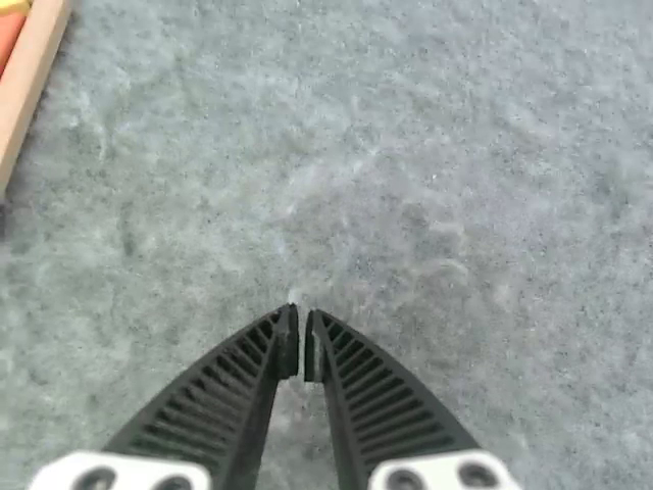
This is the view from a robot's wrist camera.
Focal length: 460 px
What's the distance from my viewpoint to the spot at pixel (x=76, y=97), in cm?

About 17.7 cm

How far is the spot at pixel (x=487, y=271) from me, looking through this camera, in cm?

About 19.5 cm

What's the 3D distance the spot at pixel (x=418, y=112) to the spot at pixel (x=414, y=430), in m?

About 0.163 m

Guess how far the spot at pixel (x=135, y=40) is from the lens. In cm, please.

About 19.2 cm

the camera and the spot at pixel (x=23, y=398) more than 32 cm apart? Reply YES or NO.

NO

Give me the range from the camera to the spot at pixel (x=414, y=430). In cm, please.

About 8.5 cm

